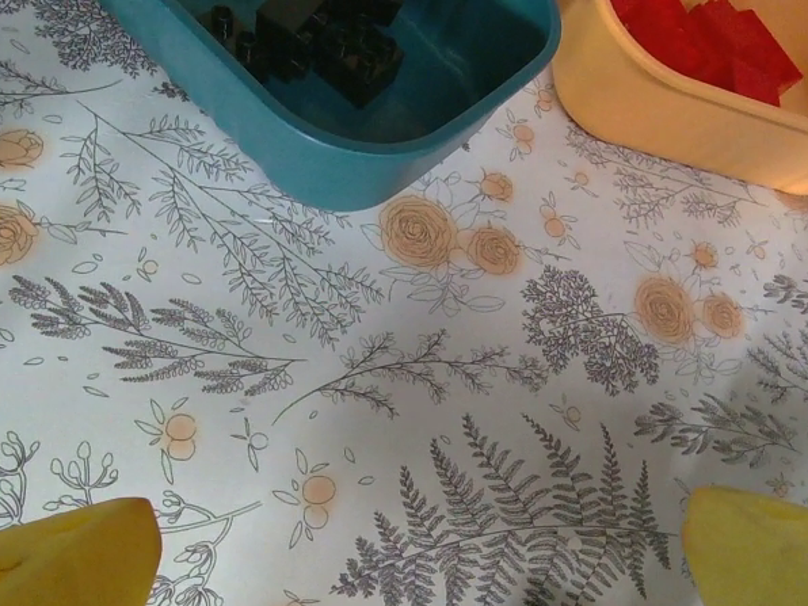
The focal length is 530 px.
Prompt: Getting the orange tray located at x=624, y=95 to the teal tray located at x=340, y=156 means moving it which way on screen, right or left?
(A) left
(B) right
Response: A

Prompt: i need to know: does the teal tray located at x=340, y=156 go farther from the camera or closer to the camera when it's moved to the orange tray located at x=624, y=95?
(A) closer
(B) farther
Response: B

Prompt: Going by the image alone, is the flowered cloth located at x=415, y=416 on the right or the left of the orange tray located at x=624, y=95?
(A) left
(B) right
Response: A

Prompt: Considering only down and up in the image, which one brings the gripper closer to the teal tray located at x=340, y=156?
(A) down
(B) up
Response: B

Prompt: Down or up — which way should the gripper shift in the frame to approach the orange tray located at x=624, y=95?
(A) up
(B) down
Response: A

